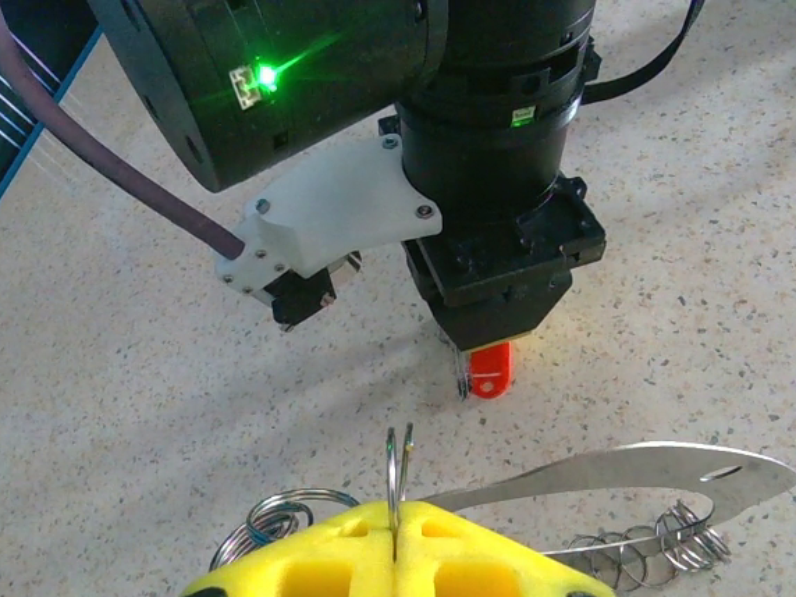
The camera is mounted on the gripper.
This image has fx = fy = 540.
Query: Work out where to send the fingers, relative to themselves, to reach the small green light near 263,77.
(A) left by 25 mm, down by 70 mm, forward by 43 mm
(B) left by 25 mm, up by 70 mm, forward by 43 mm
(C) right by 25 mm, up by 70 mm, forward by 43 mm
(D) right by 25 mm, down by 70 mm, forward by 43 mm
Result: (B)
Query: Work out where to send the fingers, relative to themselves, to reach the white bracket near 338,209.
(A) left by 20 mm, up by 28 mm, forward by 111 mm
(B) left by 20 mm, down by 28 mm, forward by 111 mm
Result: (A)
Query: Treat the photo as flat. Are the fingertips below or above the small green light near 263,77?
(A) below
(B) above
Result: (A)
